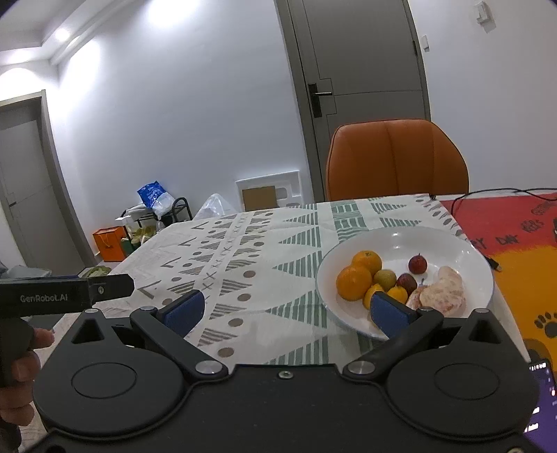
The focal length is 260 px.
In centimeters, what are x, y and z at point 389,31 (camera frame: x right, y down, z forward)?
(68.6, -131.2, 124.7)

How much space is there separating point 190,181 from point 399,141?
63.83 inches

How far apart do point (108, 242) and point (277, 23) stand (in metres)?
2.411

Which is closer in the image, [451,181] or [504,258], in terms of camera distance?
[504,258]

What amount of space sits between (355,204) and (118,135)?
219.4cm

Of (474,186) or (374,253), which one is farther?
(474,186)

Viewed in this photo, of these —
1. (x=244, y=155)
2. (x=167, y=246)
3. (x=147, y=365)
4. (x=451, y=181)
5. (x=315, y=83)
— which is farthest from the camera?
(x=244, y=155)

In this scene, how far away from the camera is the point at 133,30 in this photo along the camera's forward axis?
1395 mm

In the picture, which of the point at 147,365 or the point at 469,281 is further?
the point at 469,281

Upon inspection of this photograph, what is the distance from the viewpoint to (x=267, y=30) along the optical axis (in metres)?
1.369

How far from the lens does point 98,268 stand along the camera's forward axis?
2.172 metres

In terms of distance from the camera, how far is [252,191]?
1831 millimetres

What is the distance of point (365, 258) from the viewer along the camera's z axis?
11.95 inches

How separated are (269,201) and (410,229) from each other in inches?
60.62

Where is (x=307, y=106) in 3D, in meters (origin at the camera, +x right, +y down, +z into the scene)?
(0.138, -0.812, 1.577)

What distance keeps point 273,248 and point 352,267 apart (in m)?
0.184

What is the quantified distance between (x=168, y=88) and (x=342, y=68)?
1275 millimetres

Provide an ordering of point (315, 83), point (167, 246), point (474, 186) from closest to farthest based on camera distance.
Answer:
point (167, 246) < point (474, 186) < point (315, 83)

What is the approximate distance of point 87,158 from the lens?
6.424 feet

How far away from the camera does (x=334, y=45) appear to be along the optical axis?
136.2 centimetres

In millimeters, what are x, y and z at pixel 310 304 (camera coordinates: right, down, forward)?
(29, 89, 302)

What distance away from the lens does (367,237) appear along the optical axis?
13.80 inches

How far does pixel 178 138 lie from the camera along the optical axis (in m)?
1.790
